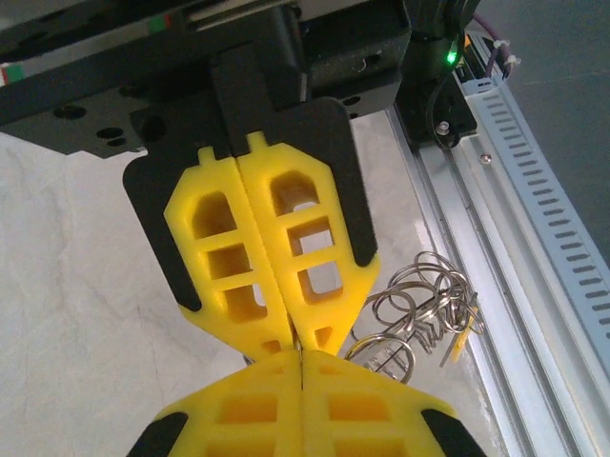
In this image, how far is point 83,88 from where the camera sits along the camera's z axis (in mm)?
79

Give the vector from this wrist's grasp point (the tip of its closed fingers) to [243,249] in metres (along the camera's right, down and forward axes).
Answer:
(-0.016, -0.030, 0.007)

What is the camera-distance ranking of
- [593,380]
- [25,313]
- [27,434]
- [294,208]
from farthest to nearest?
[25,313] > [27,434] > [593,380] > [294,208]

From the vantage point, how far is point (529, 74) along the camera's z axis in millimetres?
401

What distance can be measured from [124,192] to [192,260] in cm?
36.5

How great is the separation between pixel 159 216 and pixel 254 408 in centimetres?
4.8

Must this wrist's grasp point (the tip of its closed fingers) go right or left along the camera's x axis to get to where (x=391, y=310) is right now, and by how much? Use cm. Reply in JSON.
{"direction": "right", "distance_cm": 7.7}

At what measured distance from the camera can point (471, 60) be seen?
0.421 meters

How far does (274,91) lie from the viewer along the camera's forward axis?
0.081 m

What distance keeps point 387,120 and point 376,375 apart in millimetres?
367

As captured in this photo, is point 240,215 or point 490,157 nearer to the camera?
point 240,215

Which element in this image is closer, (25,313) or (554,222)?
(554,222)

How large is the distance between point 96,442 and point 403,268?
29.4cm

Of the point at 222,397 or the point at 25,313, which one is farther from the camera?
the point at 25,313

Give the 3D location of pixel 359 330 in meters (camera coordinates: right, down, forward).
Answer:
(0.051, 0.085, 0.315)

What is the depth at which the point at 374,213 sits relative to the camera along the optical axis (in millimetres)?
358

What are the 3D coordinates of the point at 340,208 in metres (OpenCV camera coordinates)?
(0.010, -0.005, 0.087)

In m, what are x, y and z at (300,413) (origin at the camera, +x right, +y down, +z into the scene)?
(0.000, 0.031, 0.063)

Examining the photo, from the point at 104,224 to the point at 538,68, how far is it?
0.498 m

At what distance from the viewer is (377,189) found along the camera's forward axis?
36.8 centimetres

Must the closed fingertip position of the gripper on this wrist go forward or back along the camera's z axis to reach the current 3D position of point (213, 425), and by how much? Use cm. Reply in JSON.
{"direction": "back", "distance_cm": 3.2}

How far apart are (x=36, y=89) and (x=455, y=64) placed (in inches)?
16.03

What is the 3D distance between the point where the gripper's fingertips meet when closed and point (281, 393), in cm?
2.4

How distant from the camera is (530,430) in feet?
0.879

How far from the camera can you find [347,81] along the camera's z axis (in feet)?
0.376

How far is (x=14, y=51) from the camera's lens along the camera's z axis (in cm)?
8.3

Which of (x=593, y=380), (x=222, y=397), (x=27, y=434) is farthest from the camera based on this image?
(x=27, y=434)
